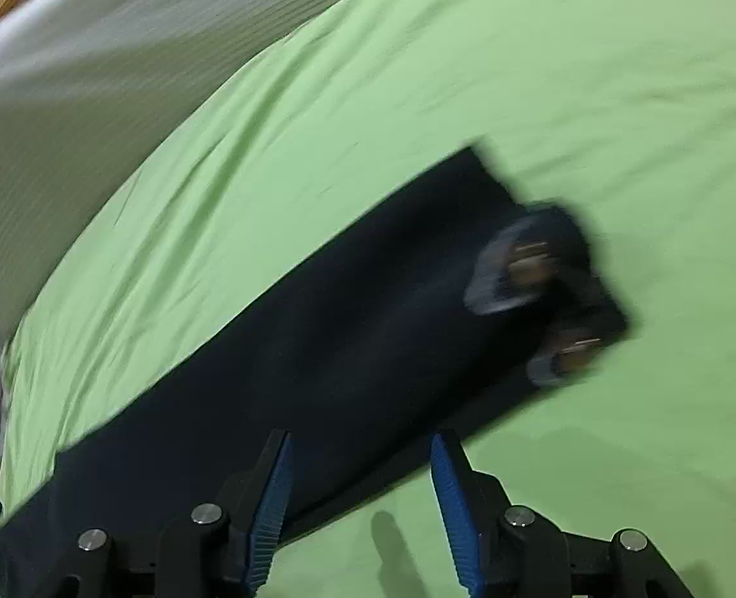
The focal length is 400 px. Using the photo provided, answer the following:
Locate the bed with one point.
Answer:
(63, 82)

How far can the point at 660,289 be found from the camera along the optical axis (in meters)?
0.134

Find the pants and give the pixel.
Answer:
(340, 345)

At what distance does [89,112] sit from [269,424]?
0.520m

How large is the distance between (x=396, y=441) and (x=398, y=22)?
37.6cm

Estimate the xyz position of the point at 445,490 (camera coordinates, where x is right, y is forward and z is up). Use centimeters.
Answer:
(2.1, 9.2, -4.9)

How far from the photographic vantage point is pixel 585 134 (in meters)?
0.184

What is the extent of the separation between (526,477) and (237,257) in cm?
21.1

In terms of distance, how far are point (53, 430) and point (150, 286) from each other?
0.208m

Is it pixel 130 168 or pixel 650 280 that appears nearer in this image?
pixel 650 280

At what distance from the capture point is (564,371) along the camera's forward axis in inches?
5.14

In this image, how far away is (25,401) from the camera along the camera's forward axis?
364mm

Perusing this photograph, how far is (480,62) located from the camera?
0.811 ft

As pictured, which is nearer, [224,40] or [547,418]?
[547,418]

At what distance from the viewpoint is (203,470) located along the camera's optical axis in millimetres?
177

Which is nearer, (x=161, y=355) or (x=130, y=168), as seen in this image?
(x=161, y=355)

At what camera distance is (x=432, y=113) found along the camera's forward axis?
0.782 ft

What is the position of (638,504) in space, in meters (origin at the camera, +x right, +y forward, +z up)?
(0.099, 0.102, -0.070)

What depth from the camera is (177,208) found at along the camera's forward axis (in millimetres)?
320
